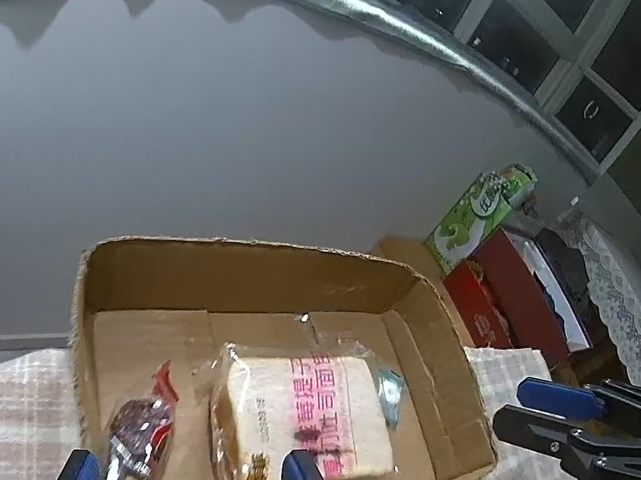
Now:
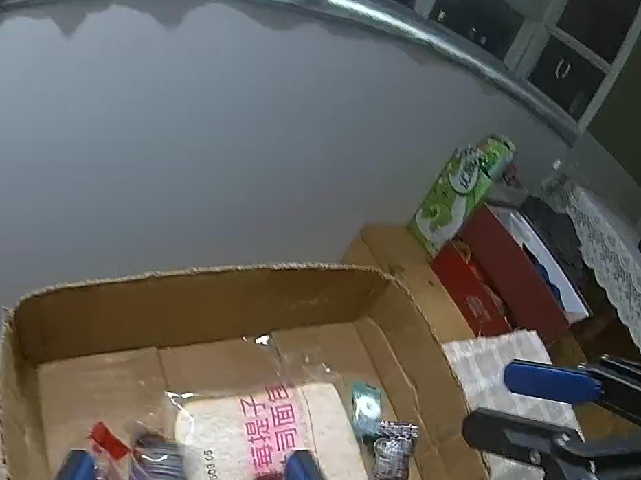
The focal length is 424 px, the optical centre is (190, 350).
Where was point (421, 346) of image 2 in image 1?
[443, 341]
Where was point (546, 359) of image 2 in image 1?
[550, 379]
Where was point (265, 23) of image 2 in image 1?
[320, 30]
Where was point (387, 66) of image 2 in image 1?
[426, 86]
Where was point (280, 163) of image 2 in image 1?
[314, 165]
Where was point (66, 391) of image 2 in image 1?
[120, 341]
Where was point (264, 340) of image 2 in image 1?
[304, 318]
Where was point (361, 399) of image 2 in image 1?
[384, 384]
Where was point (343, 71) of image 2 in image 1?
[385, 85]
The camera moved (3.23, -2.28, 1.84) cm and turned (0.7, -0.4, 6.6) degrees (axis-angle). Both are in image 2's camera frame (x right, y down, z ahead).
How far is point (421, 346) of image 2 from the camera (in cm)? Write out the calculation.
Same point in image 1: (443, 341)
Lens distortion: too large to triangulate
Depth by eye ≈ 26.2 cm
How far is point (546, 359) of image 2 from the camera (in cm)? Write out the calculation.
Same point in image 1: (550, 379)
Lens distortion: too large to triangulate
Depth by eye ≈ 36.5 cm
